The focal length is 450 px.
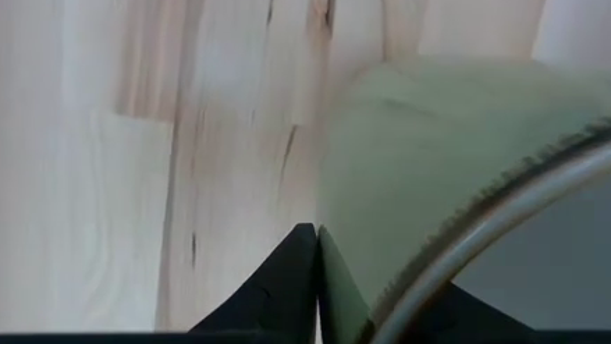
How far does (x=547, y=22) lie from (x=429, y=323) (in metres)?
0.155

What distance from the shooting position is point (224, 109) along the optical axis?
17.2cm

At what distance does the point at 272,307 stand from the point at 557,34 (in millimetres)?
166

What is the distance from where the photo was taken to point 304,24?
167 millimetres

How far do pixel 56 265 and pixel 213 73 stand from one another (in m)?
0.103

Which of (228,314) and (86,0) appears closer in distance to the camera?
(228,314)

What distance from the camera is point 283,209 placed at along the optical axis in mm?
183

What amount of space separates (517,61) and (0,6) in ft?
0.637

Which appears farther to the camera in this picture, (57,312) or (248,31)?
(57,312)

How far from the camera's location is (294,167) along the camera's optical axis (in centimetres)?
17.9

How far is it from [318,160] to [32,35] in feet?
0.383

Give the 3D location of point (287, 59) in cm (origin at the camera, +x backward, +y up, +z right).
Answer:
(-16.9, 4.3, -0.7)

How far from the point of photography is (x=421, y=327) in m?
0.061

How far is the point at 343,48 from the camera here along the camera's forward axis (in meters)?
0.170

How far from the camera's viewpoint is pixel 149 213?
18.0 centimetres

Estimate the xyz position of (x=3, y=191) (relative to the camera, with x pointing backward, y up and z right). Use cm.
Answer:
(-17.3, -0.8, -12.0)

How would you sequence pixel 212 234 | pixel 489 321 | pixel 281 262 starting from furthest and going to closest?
pixel 212 234, pixel 281 262, pixel 489 321

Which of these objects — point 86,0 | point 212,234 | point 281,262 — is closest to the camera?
point 281,262

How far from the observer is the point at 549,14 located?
17.2 cm

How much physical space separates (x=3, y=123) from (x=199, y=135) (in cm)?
7.5

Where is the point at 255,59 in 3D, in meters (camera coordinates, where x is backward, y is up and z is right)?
(-0.168, 0.042, -0.019)

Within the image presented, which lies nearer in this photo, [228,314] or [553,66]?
[228,314]

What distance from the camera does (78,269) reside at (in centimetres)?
18.3
